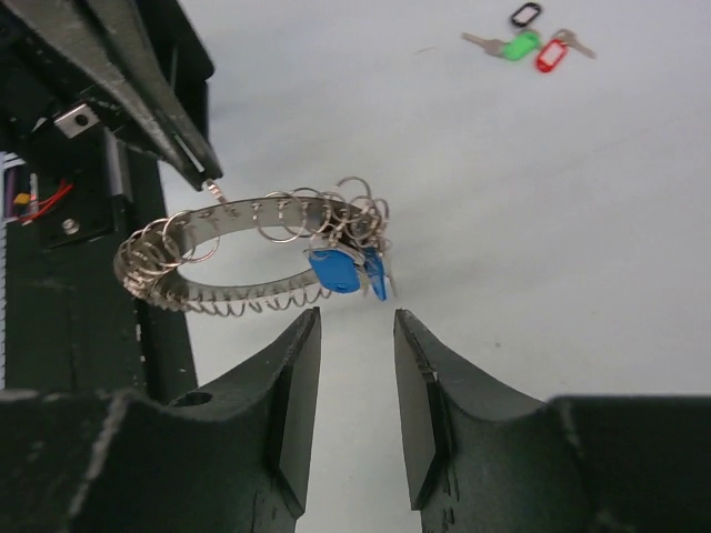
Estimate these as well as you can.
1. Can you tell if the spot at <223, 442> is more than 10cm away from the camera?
Nope
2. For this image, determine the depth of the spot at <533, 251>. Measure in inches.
Around 15.3in
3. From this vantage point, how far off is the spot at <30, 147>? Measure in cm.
Around 38.1cm
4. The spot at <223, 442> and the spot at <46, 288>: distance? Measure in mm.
Around 449mm
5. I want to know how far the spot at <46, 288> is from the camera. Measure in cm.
Around 40.1cm
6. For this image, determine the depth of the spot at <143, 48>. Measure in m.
Around 0.158m
